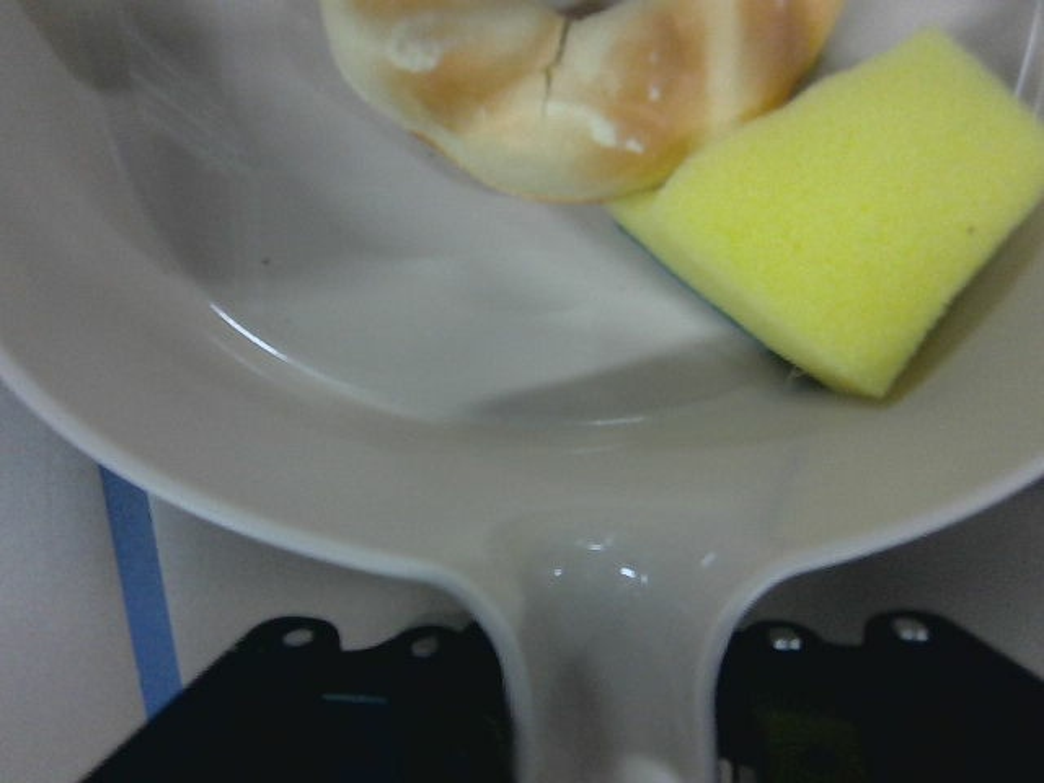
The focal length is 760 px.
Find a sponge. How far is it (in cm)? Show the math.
Pixel: (839, 219)
Endpoints: (733, 317), (950, 40)
Size in the image = sqrt((950 - 733)**2 + (317 - 40)**2) = 352 px
Real size ~ 6.4 cm
Depth = focal length * real size / size in the image = 760 * 6.4 / 352 = 13.8 cm
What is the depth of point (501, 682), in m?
0.122
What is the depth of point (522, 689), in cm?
12.3
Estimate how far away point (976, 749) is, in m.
0.089
